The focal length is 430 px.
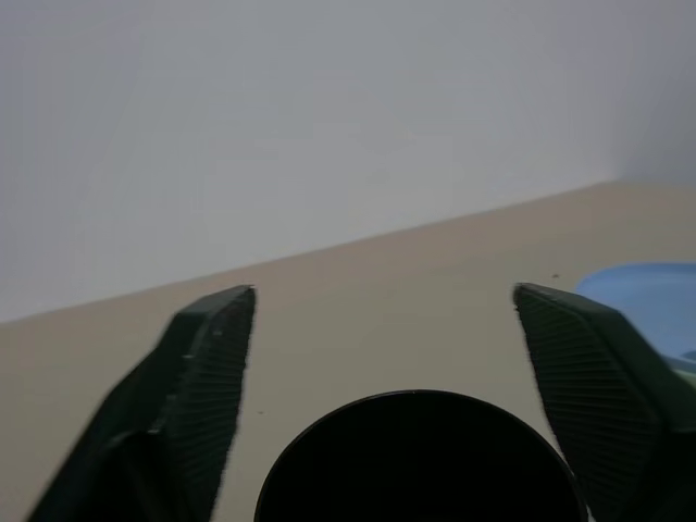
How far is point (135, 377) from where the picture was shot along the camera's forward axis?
0.209 feet

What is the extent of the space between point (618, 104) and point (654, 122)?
0.100m

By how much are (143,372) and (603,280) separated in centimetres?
41.8

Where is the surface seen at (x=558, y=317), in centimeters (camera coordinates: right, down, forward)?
(4.0, 1.1, 8.2)

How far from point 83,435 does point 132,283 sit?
24.26 inches

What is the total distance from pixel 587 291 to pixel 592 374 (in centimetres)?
35.0

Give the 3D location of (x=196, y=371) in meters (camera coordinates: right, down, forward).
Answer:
(-0.023, 0.017, 0.065)

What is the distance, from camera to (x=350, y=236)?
693 millimetres

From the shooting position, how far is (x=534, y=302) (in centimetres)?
9.3

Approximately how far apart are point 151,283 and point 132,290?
1.14 inches

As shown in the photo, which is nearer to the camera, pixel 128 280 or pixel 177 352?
pixel 177 352

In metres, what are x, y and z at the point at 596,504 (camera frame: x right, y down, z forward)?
(0.042, 0.042, 0.072)

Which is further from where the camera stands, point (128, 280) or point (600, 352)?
point (128, 280)

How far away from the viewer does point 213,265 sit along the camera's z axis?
0.639 m

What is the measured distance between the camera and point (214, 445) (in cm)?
7.3

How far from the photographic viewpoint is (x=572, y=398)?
0.255 ft

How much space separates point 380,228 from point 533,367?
2.017 feet

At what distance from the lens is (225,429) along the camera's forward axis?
8.0 cm

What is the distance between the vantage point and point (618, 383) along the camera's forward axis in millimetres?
65

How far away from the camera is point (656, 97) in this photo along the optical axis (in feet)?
2.701
